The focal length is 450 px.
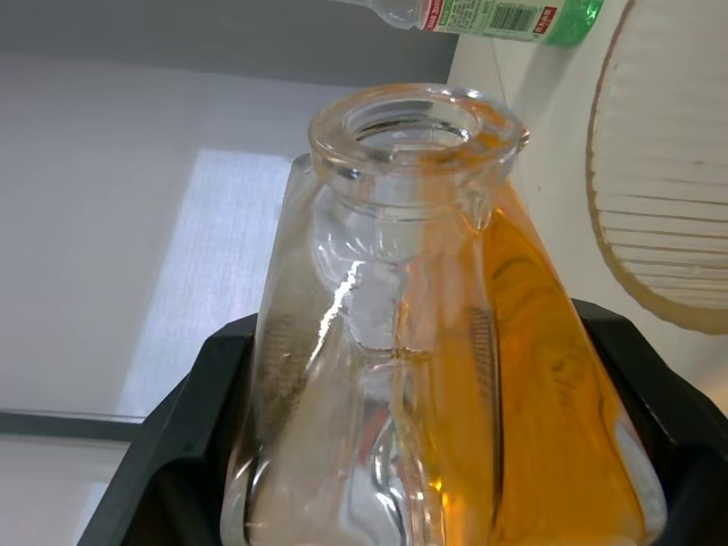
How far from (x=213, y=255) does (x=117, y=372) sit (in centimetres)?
22.9

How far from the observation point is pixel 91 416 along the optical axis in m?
0.65

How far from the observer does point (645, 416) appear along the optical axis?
0.07m

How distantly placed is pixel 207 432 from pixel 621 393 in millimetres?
62

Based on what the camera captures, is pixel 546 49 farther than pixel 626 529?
Yes

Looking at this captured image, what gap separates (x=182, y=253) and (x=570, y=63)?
2.065 feet

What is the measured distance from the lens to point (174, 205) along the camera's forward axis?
2.511ft

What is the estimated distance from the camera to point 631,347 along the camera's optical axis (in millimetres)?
72

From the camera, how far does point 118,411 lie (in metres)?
0.66

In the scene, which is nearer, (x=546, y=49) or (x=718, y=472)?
(x=718, y=472)

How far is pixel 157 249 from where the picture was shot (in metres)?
0.74

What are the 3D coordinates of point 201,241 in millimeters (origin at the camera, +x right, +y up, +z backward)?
(-264, 54, -753)

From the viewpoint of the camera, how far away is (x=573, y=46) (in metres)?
0.30

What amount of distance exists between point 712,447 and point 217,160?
0.83 m

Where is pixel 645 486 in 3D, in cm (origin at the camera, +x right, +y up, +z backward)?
(4.0, -3.0, -6.2)

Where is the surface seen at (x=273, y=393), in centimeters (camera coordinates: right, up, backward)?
(-1.3, -1.8, -6.8)

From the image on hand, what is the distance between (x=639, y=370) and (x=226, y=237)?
2.452 feet

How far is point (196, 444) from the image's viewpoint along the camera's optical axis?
0.06 m

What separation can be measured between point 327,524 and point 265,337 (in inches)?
1.17

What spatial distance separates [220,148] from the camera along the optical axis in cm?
80.5
